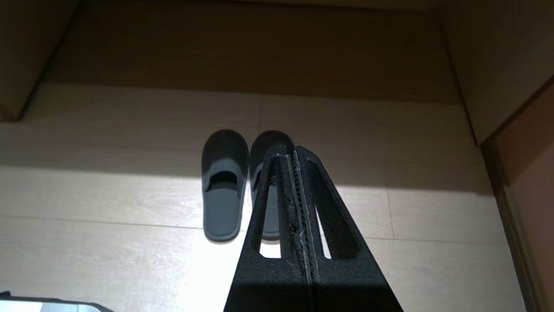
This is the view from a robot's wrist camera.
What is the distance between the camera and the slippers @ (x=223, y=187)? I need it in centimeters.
Looks like 75 cm.
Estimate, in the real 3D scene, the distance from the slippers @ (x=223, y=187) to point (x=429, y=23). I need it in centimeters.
They're about 86 cm apart.
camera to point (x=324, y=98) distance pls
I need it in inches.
The depth is 36 in.
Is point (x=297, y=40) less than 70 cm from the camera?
nope
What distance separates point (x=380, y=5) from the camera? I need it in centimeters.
I'd say 111 cm.
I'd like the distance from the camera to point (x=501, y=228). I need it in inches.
I'd estimate 30 in.
